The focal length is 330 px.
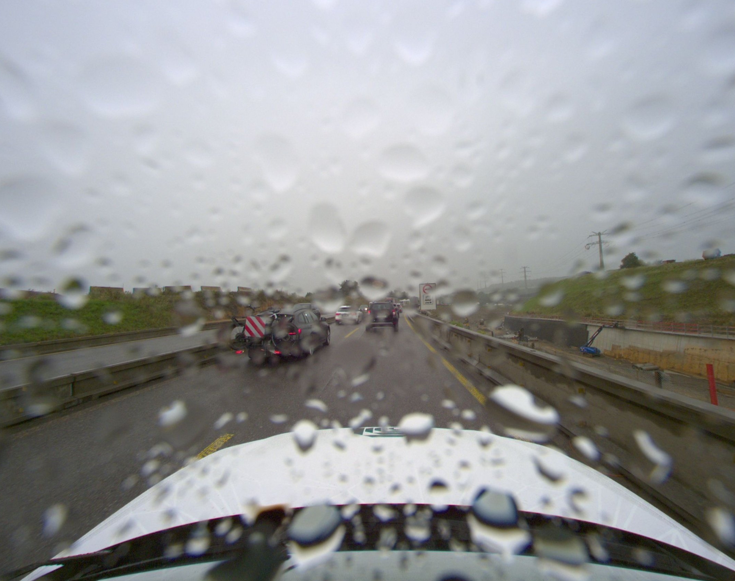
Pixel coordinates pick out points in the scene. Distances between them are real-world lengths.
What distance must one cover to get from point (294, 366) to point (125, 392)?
3290 mm

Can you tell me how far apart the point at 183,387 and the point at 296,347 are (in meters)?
2.55

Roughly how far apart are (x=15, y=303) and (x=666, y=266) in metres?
104

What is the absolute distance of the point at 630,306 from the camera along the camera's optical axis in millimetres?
62911

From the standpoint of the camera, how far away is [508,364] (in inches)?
212

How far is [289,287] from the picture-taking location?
8.28m

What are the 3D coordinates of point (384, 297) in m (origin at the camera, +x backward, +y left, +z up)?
(-25.59, -1.35, -0.51)

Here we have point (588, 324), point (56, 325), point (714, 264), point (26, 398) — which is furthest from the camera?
point (588, 324)

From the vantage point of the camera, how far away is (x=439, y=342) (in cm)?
2474

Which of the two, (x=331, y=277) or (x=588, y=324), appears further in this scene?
(x=588, y=324)

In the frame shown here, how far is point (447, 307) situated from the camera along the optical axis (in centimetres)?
2487

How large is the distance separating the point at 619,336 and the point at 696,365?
1689 cm

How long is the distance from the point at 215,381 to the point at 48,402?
2860 mm

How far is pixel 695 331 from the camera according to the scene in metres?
39.9

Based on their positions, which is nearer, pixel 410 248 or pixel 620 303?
pixel 410 248

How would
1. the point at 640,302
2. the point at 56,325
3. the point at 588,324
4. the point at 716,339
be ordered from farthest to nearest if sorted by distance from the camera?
the point at 588,324, the point at 640,302, the point at 716,339, the point at 56,325

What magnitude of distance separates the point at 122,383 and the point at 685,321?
63629mm

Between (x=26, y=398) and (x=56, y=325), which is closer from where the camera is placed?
(x=26, y=398)

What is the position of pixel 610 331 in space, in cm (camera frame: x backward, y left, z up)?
(-5944, -4436, -732)

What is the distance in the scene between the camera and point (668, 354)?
4447 centimetres

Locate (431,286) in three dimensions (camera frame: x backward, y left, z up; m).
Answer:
(-25.20, -4.92, 0.29)

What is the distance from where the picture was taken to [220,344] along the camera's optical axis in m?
7.83

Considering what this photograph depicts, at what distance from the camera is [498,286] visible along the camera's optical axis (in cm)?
2380
